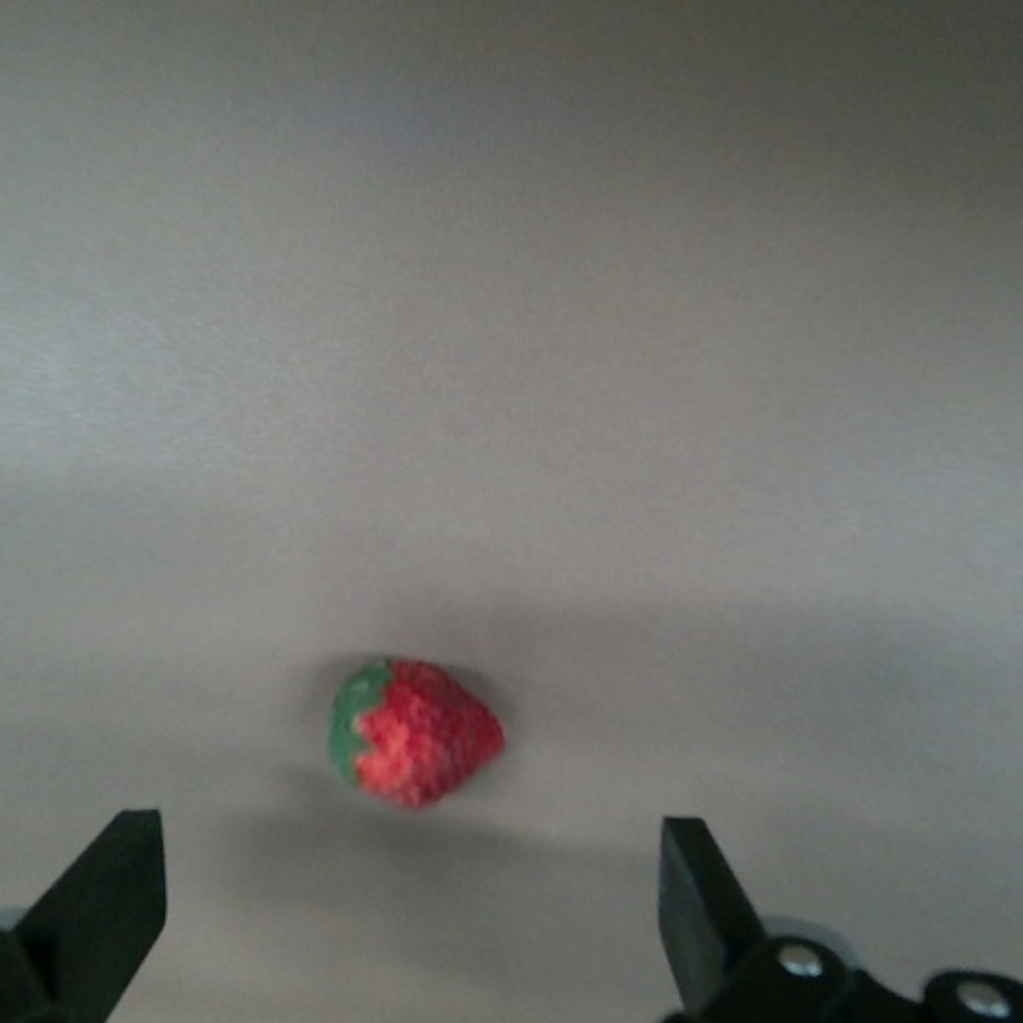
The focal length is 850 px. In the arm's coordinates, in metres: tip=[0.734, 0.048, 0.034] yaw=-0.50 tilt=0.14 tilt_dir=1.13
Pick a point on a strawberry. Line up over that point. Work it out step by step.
Strawberry: pixel (410, 734)
Spot straight below the gripper: (426, 800)
Error right in the image ≈ -0.003 m
Error up in the image ≈ 0.016 m
Image right, in the arm's axes = (cos(yaw), sin(yaw)) = (cos(-0.50), sin(-0.50)) = (0.878, -0.479)
Image up, in the arm's axes = (-sin(yaw), cos(yaw)) = (0.479, 0.878)
Move = error right × image right + error up × image up = -0.003 × (0.878, -0.479) + 0.016 × (0.479, 0.878) = (0.005, 0.015) m
Target = tip + move = (0.734, 0.048) + (0.005, 0.015) = (0.739, 0.063) m
Length of the move = √(0.005² + 0.015²) = 0.016 m
Lined up before the move (within 0.02 m)? 0.016 < 0.02, so yes
